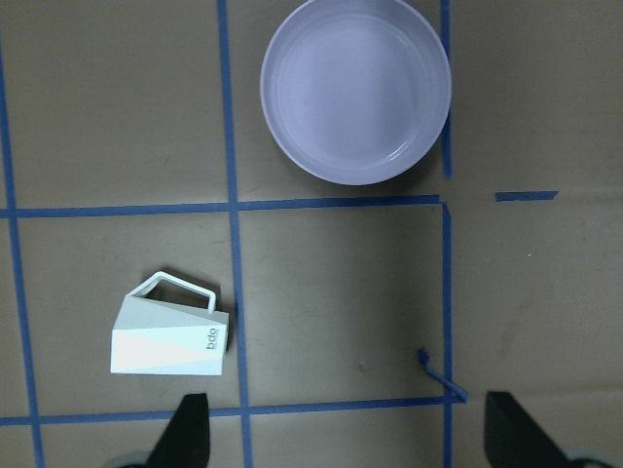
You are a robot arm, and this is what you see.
The spot at [304, 251]: less than 23 cm from camera? Return a boolean.
False

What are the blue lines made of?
tape

Give me the range from the camera to the spot at [543, 344]. I need it in centimetres. Tell me briefly.
I'd estimate 53.8 cm.

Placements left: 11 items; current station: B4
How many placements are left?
11 items

am i right that the spot at [309, 288] is further from camera than the spot at [167, 349]
Return a boolean.
True

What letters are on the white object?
bdo

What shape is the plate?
round

